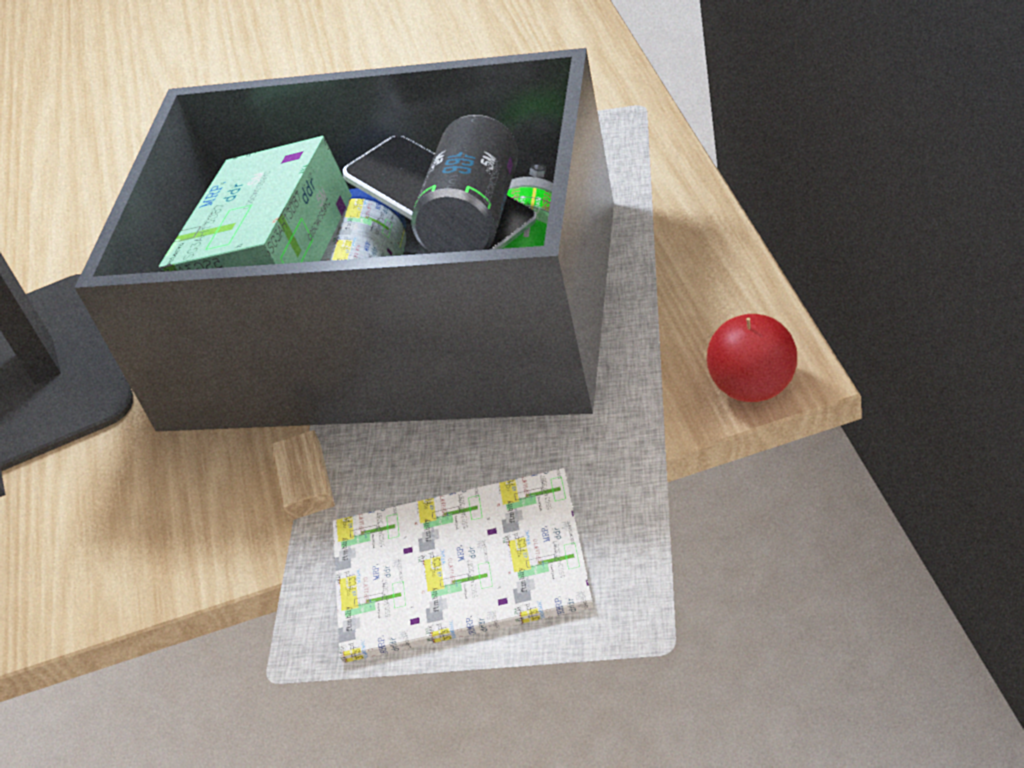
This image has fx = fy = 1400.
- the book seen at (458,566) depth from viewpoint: 103 centimeters
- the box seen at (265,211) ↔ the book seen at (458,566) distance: 33 centimeters
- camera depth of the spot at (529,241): 115 centimeters
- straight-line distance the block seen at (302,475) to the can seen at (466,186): 26 centimeters
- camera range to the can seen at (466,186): 106 centimeters
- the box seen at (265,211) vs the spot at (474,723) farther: the spot at (474,723)
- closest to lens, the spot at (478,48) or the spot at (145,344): the spot at (145,344)
